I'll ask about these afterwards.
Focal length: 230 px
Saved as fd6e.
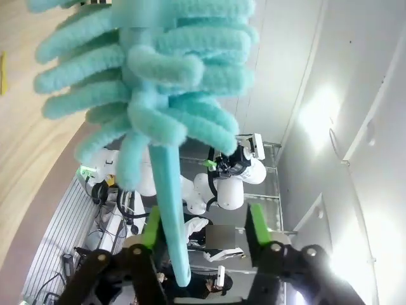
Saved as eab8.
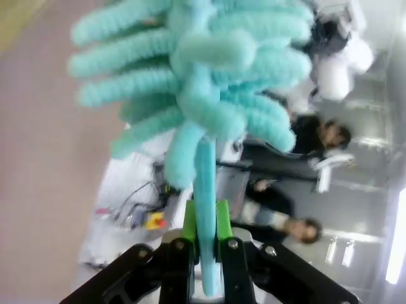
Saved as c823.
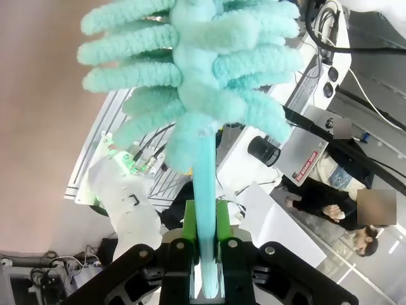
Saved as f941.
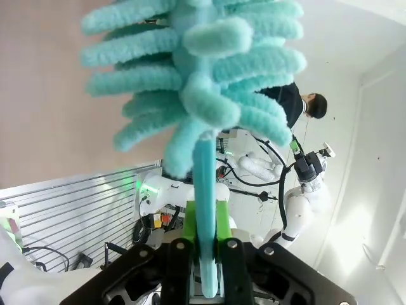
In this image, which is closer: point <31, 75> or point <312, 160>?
point <31, 75>
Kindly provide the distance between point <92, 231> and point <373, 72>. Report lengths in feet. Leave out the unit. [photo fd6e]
7.8
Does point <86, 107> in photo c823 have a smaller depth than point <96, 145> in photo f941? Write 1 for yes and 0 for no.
1
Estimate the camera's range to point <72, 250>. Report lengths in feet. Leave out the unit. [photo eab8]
1.7
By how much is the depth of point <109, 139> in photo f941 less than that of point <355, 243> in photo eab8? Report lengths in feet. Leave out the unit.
5.0
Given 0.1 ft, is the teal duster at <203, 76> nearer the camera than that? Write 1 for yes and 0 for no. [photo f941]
0
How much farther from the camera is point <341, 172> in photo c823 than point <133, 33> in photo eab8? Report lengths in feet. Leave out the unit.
4.4
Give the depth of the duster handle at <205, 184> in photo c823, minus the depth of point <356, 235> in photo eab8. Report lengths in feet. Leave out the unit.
-6.6
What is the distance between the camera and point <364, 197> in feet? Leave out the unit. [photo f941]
7.6
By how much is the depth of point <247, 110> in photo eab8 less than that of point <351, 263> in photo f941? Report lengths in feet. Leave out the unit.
6.6
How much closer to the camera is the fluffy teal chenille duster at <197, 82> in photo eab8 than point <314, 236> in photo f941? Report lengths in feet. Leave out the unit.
10.5
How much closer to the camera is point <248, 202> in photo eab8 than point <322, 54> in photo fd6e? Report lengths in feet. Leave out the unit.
1.8
